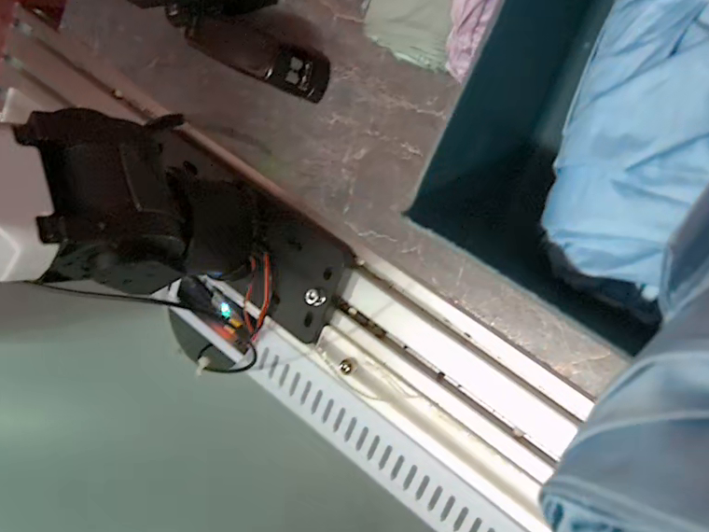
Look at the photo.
extra depth of the open drawer at (502, 88) over point (609, 201) (centimetres):
3
range delta point (221, 133) minus point (167, 262) (centimetres):
11
Euclidean distance point (428, 461) to the open drawer at (502, 88) (centimetres):
28
closer to viewer point (428, 461) vs point (489, 112):
point (489, 112)
range point (489, 112) to point (221, 133) (centimetres):
37
viewer distance to point (705, 385) (centimetres):
7
depth at point (451, 363) (centimetres):
41
dist point (705, 385) to point (609, 201) (centimetres):
9
